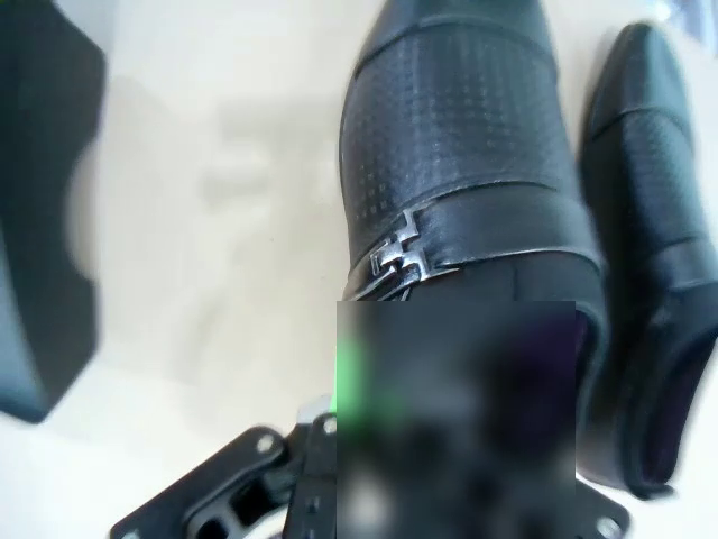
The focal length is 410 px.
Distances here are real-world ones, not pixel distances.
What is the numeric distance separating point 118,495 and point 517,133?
320mm

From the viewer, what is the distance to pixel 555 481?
74 millimetres

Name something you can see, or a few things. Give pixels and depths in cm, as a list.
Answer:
- metal buckle strap (411,263): 10.9 cm
- flat black rectangular stand (39,225): 13.3 cm

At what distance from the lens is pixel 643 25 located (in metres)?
0.157

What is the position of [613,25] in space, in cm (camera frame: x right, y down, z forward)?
(15.9, -16.0, 18.2)

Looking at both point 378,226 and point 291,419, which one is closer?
point 378,226

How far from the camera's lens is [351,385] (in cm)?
8.5

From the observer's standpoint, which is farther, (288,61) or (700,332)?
(288,61)

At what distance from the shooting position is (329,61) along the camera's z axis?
0.179 m

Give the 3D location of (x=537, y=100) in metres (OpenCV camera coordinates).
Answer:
(0.061, -0.062, 0.122)

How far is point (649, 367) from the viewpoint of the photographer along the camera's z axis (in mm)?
141

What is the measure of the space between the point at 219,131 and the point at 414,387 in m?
0.160

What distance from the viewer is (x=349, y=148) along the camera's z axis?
0.459 ft

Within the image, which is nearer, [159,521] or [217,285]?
[159,521]

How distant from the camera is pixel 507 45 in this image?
125 mm

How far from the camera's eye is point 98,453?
0.218m

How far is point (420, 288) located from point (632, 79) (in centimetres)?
17.0

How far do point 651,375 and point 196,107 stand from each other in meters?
0.244
